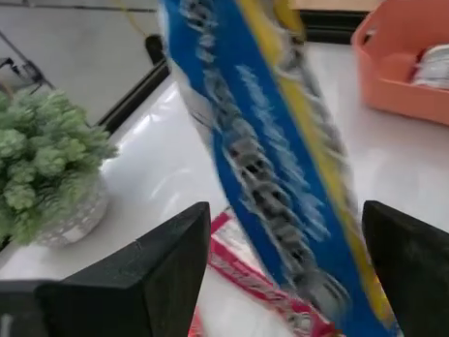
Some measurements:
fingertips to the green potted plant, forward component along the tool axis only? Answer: 14.1 centimeters
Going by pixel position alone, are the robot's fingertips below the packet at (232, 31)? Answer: Yes
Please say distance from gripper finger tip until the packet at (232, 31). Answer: 6.4 centimeters
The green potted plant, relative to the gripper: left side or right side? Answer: Left
